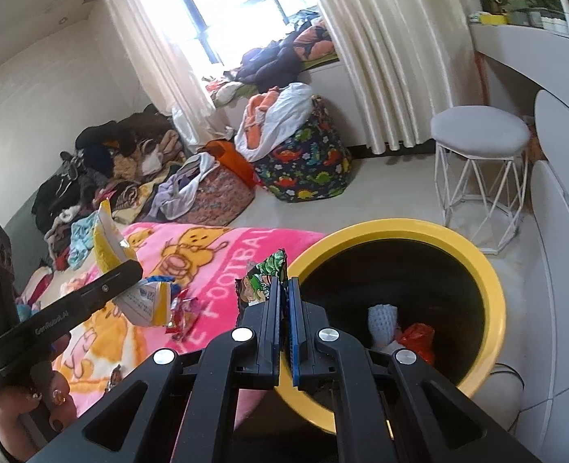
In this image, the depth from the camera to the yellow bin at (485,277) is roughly 20 cm.
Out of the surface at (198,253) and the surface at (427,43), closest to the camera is the surface at (198,253).
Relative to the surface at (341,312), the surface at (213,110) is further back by 124 cm.
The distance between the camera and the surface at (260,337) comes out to 8 cm.
